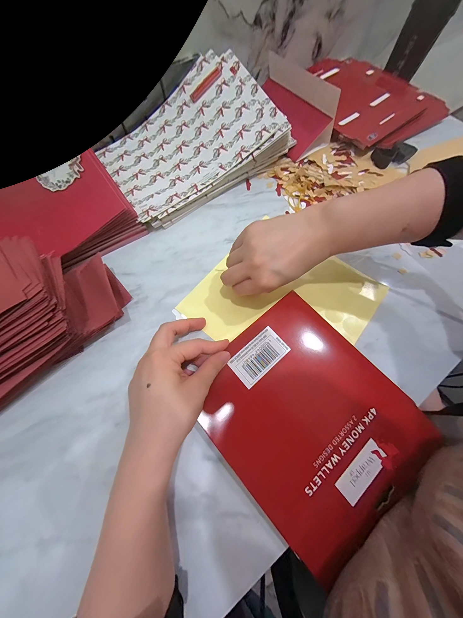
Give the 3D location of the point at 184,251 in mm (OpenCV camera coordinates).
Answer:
(-71, -88, 327)

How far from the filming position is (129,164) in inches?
13.87

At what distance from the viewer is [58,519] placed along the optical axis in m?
0.21

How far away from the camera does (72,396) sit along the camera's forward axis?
25.2cm

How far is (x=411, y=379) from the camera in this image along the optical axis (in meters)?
0.26

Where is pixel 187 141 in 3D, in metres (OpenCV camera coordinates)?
(-0.073, -0.275, 0.351)

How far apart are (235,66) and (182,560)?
643 millimetres

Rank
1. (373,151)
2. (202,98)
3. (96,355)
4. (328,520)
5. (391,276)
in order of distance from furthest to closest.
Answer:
(373,151) > (202,98) > (391,276) > (96,355) > (328,520)

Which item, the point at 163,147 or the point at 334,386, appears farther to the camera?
the point at 163,147

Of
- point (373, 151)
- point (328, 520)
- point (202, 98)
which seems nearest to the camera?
point (328, 520)

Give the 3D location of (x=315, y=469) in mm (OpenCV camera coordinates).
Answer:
(85, 163, 215)

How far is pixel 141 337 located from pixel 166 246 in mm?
145

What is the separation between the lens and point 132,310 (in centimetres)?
29.1

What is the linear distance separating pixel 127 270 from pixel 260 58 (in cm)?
49.4

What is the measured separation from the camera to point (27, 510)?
0.21 metres

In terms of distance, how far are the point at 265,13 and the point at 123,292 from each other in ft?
1.77

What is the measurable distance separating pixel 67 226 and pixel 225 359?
0.28 meters

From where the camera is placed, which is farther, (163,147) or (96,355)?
(163,147)

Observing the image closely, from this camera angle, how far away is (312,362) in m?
0.25

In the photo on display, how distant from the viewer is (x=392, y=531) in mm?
191

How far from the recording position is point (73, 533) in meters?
0.21

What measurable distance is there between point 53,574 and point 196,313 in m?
0.29

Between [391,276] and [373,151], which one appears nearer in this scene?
[391,276]
